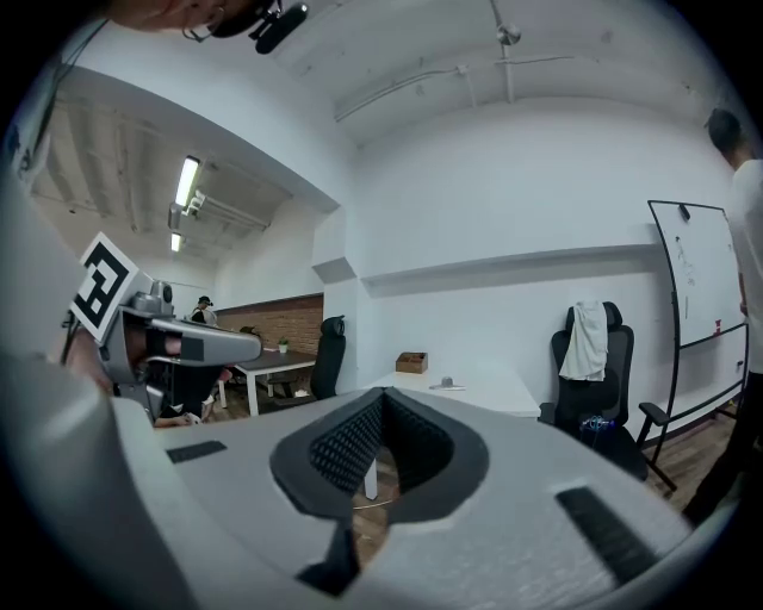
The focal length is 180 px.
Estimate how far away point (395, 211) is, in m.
1.443
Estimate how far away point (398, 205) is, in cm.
143.3
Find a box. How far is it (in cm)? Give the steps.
Pixel: (409, 361)
Edges: (396, 363), (427, 363)
Size in pixels = 427 - 396 = 31 px
Physical size ≈ 22.1 cm
Distance = focal length × physical size / size in pixels = 180 × 22.1 / 31 = 128.3 cm
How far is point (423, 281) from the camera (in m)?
1.424
